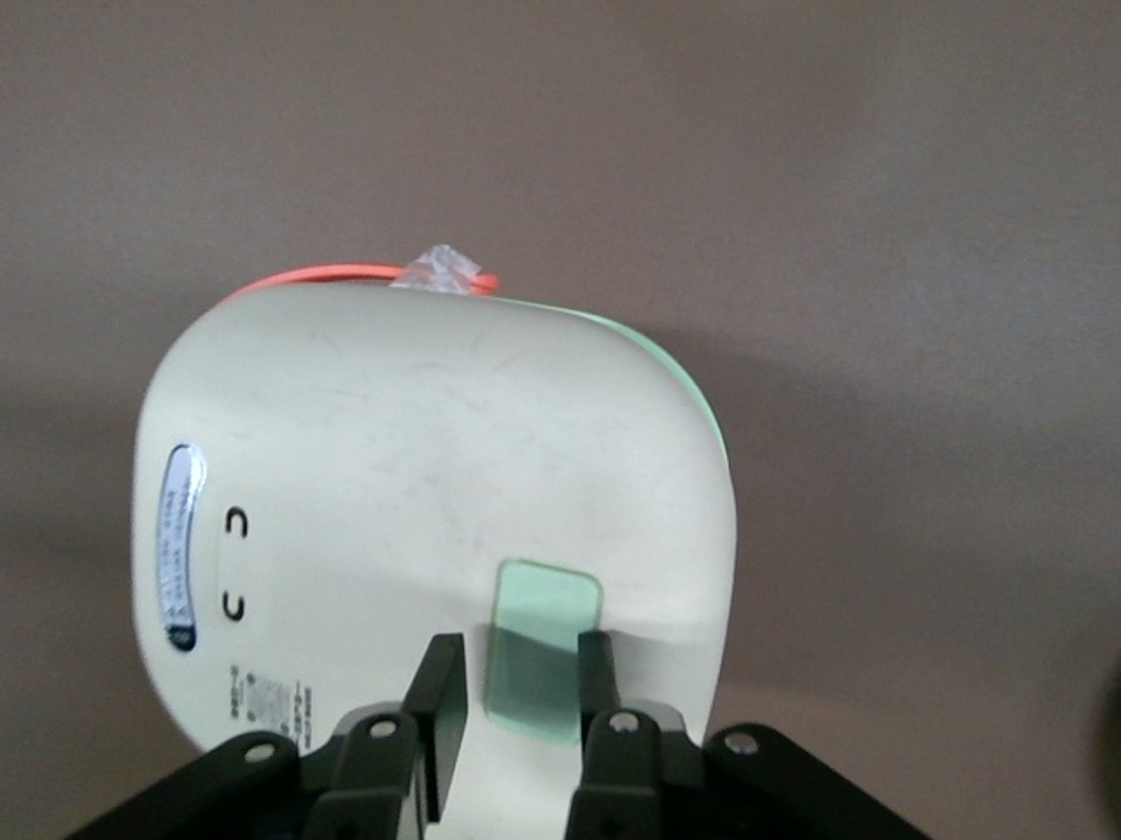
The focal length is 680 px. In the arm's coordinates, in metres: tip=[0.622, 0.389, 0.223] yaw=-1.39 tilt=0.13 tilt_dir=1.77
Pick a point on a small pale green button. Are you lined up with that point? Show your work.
Small pale green button: at (547, 604)
Going straight down, the gripper lands at: (530, 642)
Offset right in the image ≈ 0.004 m
Offset up in the image ≈ 0.009 m
Image right, in the arm's axes = (cos(yaw), sin(yaw)) = (cos(-1.39), sin(-1.39)) = (0.180, -0.984)
Image up, in the arm's axes = (-sin(yaw), cos(yaw)) = (0.984, 0.180)
Move = offset right × image right + offset up × image up = 0.004 × (0.180, -0.984) + 0.009 × (0.984, 0.180) = (0.010, -0.002) m
Goal = tip + move = (0.622, 0.389) + (0.010, -0.002) = (0.632, 0.387) m
Distance to move = √(0.010² + (-0.002)²) = 0.010 m
Lined up (within 0.02 m)? 0.010 < 0.02, so yes
